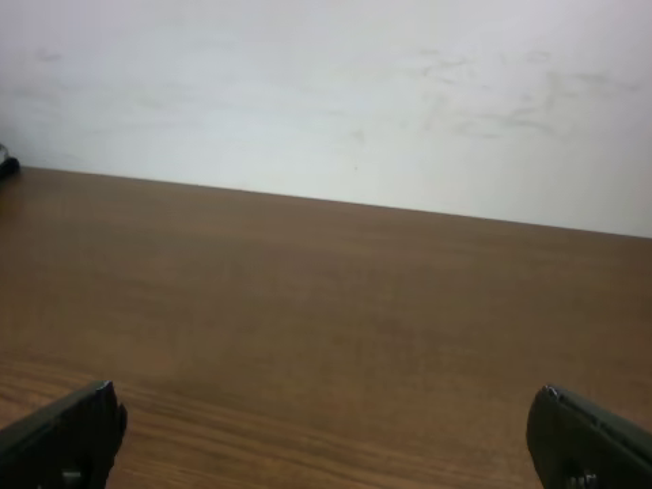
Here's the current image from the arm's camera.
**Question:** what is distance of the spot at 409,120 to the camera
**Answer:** 22.3 inches.

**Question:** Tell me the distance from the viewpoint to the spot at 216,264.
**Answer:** 18.7 inches.

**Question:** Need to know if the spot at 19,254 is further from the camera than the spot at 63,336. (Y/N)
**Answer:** Y.

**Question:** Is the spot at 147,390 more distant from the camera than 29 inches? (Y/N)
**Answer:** N.

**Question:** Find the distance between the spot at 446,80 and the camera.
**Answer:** 21.1 inches.

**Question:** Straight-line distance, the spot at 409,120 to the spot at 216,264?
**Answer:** 11.9 inches.

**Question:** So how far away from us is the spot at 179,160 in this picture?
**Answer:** 25.9 inches.

